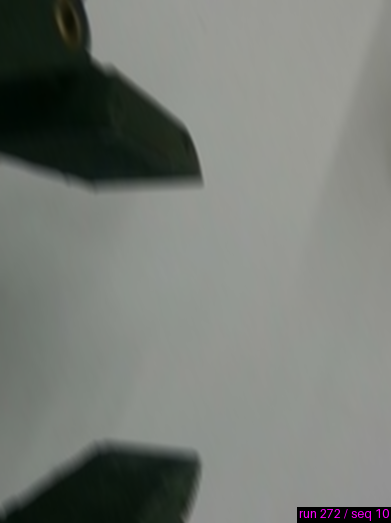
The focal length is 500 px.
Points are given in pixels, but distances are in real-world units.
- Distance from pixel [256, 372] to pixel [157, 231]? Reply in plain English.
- The distance is about 0.072 m.
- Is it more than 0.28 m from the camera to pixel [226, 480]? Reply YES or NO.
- NO
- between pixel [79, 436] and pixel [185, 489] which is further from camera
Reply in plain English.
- Pixel [79, 436] is deeper.
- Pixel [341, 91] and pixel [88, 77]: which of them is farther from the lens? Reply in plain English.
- Pixel [341, 91], it's more distant.
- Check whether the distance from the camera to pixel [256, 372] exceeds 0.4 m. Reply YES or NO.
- NO
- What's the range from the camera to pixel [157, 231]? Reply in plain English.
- Roughly 0.166 m from the viewpoint.
